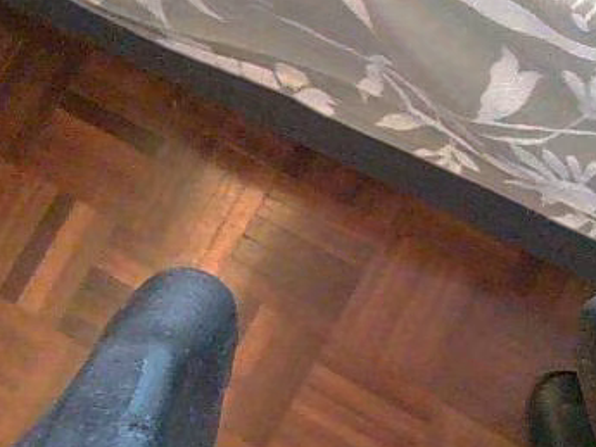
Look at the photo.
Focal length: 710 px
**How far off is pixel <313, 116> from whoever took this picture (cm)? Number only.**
53.7

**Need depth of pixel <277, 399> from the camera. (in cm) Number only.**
67.5

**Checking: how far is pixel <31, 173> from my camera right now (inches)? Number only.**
30.8

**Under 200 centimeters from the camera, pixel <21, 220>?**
Yes

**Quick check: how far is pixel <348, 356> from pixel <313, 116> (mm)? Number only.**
253

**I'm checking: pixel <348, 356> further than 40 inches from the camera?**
No

